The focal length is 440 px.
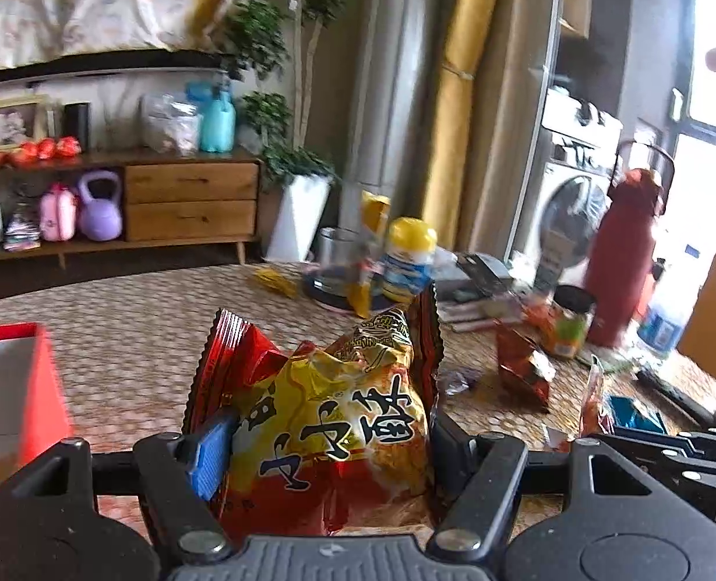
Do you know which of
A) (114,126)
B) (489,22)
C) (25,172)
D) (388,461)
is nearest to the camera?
(388,461)

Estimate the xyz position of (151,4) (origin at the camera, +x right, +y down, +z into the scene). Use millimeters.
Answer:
(-745, -1080, 1240)

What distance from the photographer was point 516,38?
1334 mm

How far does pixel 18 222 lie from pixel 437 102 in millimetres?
1640

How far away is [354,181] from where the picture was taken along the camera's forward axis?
68.06 inches

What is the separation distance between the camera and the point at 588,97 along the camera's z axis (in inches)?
73.70

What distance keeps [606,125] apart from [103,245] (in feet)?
7.222

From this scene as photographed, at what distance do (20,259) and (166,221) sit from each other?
0.757 metres

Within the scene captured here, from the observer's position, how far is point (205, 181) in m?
1.461

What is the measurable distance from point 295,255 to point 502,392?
1.390 metres

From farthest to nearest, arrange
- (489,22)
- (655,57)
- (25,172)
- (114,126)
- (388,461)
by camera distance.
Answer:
(655,57)
(114,126)
(489,22)
(25,172)
(388,461)

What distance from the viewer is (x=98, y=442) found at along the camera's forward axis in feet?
0.956

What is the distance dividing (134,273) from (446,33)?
4.840ft

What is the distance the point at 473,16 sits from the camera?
134.3 cm

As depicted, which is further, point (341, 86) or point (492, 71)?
point (341, 86)

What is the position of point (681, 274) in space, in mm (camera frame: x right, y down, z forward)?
(450, -28, 485)

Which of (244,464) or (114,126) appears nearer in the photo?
(244,464)

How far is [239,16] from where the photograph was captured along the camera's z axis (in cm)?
130.8

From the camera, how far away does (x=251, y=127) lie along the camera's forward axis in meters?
1.592

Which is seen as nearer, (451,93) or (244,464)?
(244,464)

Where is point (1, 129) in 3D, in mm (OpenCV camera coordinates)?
(-1432, -685, 1249)

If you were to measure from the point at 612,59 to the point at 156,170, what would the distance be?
2.184 meters

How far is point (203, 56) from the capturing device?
1.462 meters
